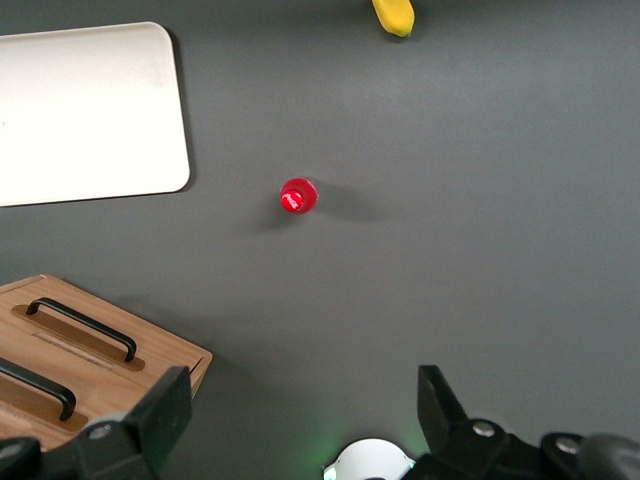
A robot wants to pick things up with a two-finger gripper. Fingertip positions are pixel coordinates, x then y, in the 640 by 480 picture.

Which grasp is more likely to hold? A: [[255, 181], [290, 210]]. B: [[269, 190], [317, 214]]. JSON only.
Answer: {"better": "B", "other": "finger_hits_object"}

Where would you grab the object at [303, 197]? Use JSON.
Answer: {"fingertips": [[282, 180], [313, 213]]}

